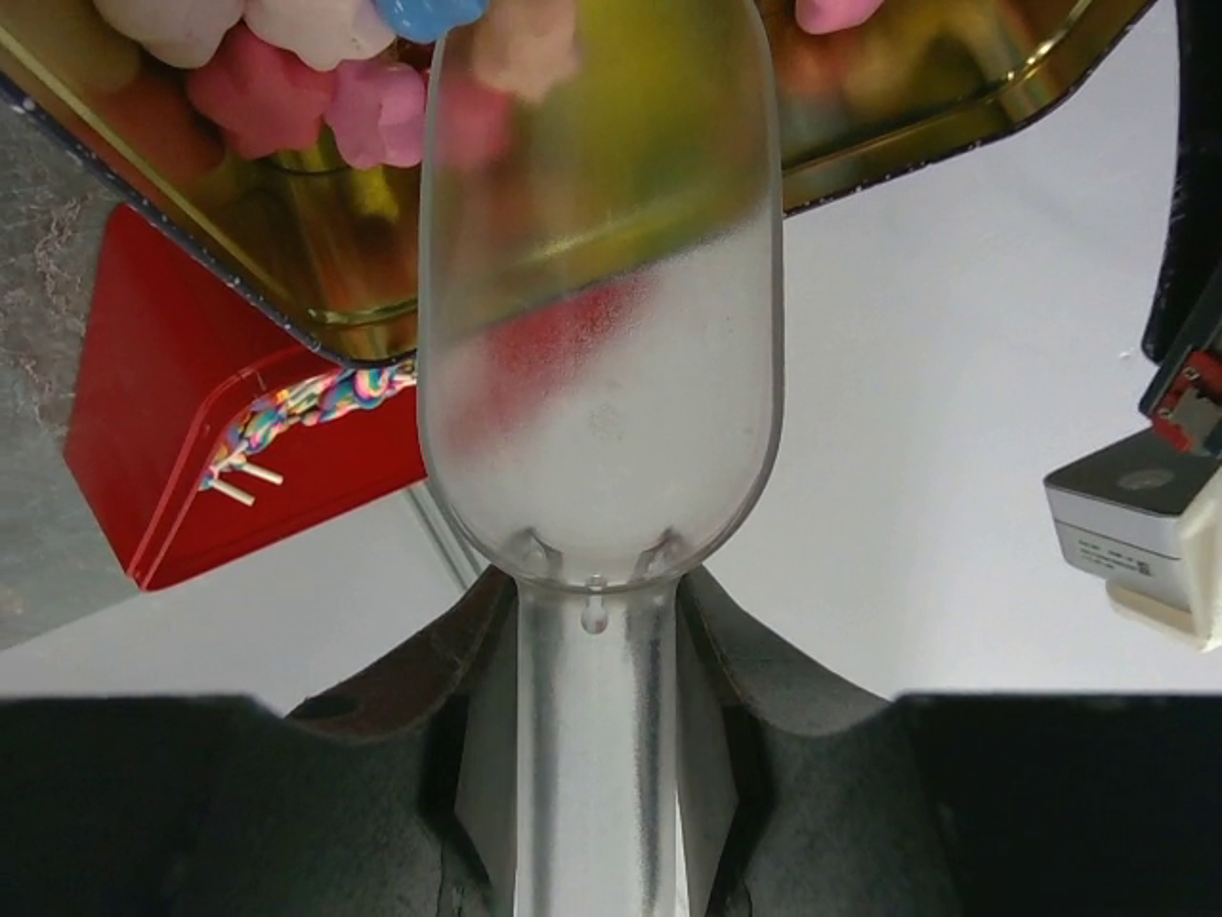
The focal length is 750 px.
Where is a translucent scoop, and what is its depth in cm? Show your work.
Pixel: (600, 209)
Edges: (428, 458), (770, 458)
Apparent size = 770 - 428 = 342 px
True size ≈ 5.1 cm
Distance = focal length * true size / apparent size = 750 * 5.1 / 342 = 11.2 cm
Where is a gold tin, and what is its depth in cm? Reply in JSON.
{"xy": [940, 77], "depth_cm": 16.3}
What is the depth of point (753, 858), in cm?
6.3
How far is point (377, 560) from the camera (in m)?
0.716
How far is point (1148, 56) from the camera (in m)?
0.348
